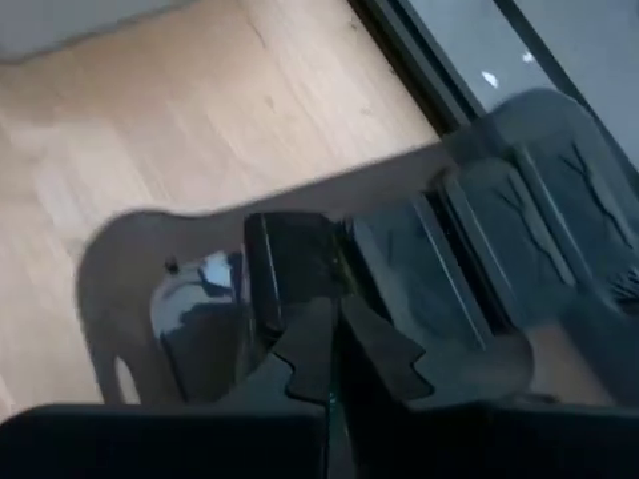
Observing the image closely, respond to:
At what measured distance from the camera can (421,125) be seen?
241 millimetres

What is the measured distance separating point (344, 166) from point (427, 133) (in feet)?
0.174

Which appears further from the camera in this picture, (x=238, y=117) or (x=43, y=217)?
(x=238, y=117)

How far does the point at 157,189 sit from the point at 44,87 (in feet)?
0.244

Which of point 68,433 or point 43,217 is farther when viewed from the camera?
point 43,217

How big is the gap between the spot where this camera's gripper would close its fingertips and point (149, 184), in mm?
131

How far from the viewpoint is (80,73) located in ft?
0.667

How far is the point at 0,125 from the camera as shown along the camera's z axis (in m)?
0.190

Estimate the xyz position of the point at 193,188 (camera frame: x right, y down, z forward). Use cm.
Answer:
(-6.1, -2.5, 20.5)

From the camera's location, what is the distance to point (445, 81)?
238 millimetres

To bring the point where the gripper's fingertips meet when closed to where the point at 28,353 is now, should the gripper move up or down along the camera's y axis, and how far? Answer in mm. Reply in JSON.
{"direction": "down", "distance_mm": 30}

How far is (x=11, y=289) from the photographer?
6.98 inches

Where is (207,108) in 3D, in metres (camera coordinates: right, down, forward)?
(-0.057, -0.066, 0.215)

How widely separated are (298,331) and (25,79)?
0.201 meters

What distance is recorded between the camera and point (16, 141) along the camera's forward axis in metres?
0.190

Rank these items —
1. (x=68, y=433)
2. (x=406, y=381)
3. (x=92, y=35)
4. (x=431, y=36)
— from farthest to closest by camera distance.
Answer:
(x=431, y=36), (x=92, y=35), (x=406, y=381), (x=68, y=433)

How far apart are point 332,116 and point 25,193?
15.3cm

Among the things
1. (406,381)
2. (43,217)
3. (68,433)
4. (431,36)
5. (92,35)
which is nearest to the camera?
(68,433)

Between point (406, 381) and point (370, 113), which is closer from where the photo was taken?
point (406, 381)

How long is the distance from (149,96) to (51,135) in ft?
0.162

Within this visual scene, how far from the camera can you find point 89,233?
18.9cm

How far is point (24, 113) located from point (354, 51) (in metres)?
0.171

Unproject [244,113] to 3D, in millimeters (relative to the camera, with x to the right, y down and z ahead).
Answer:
(-39, -64, 219)

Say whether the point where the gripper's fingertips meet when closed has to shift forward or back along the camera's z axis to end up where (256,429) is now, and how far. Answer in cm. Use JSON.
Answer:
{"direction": "back", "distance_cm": 7.4}

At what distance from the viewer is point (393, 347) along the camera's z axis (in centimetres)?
7.8

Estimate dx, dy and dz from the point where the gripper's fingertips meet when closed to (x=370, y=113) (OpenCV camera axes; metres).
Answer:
(0.024, -0.086, 0.126)

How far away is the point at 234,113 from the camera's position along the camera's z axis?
0.714 feet
